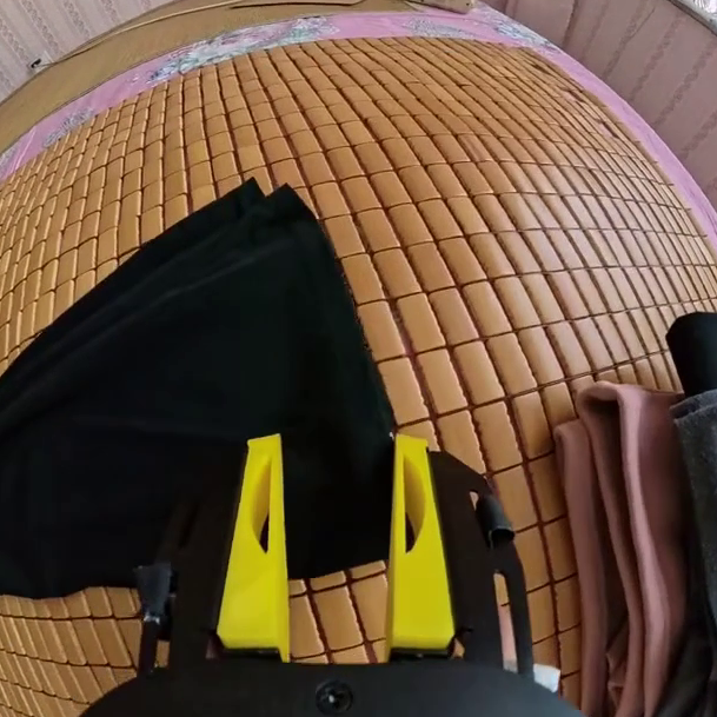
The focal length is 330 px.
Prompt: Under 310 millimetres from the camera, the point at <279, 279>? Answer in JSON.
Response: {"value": true}

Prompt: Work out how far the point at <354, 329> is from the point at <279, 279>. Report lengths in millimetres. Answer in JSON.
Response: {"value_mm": 53}

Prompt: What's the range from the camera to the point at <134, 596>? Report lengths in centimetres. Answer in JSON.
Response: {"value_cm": 12.6}

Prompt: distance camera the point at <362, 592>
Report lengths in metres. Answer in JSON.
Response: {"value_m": 0.132}

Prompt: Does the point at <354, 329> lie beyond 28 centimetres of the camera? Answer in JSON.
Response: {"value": false}

